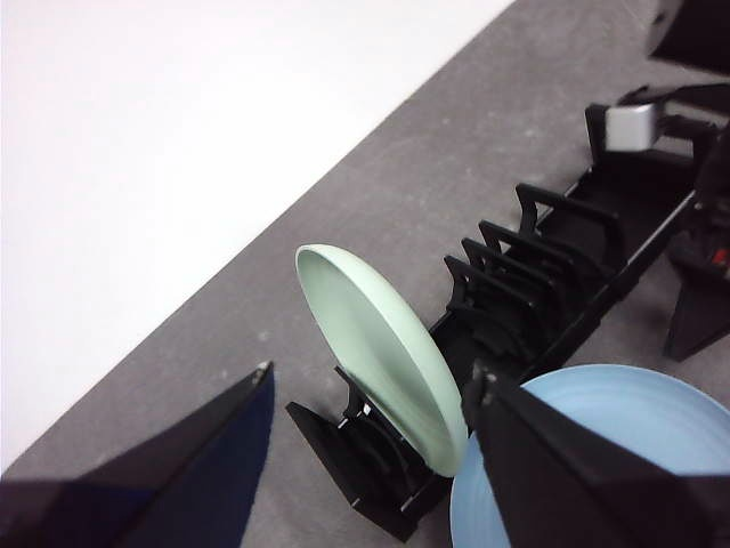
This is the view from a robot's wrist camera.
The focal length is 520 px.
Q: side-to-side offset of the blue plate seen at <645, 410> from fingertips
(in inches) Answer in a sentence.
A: Measured left/right from the fingertips, the blue plate seen at <645, 410> sits 7.7 inches right.
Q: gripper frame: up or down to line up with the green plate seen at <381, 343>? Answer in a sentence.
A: For pointing at the green plate seen at <381, 343>, the required vertical shift in gripper coordinates is down.
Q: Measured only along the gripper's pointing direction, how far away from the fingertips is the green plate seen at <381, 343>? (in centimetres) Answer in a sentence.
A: The green plate seen at <381, 343> lies ahead of the gripper tips, along the gripper axis, by 28.1 centimetres.
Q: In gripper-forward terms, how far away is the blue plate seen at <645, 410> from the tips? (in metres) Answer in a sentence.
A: The axial distance from the jaws to the blue plate seen at <645, 410> is 0.214 metres.
